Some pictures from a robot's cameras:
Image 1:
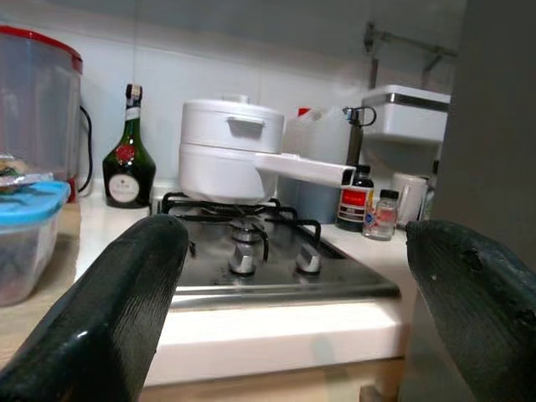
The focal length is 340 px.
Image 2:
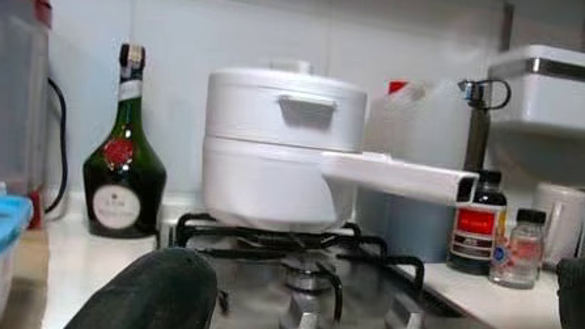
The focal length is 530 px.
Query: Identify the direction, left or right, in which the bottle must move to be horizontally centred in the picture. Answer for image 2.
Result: Left
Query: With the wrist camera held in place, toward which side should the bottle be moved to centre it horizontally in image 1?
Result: Left
